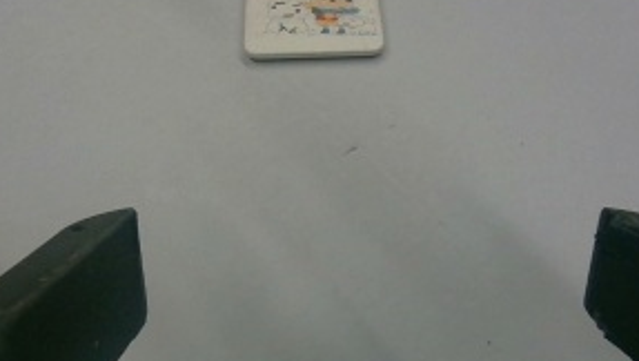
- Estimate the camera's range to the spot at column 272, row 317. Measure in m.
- The depth is 0.151 m.
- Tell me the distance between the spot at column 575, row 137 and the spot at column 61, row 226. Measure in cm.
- Best guess: 19.0 cm.
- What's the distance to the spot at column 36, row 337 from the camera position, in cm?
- Estimated at 6.3 cm.
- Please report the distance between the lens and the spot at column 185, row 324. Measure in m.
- It's roughly 0.150 m from the lens.
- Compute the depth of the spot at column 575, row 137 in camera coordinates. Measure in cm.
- Maybe 18.3 cm.
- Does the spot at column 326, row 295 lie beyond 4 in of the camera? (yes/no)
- yes
